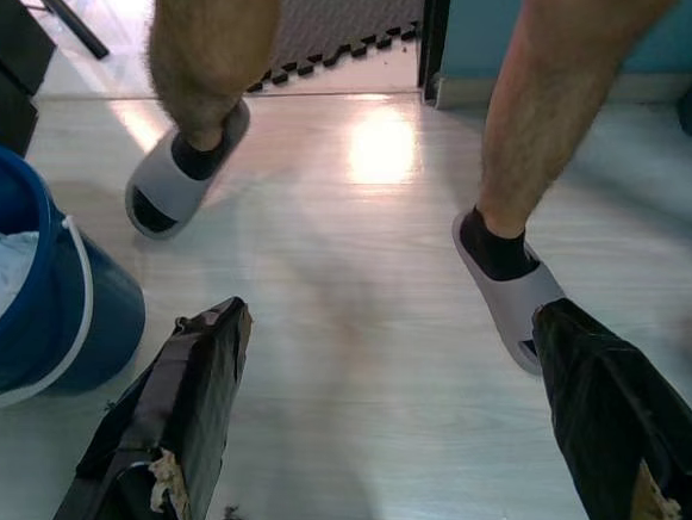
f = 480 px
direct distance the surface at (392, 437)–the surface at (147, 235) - 46.8 cm
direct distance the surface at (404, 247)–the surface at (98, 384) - 47.3 cm
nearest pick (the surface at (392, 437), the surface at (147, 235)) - the surface at (392, 437)
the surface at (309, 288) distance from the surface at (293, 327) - 6.2 cm
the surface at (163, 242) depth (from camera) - 75.4 cm
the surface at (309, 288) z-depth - 71.2 cm
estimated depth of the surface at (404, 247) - 72.3 cm
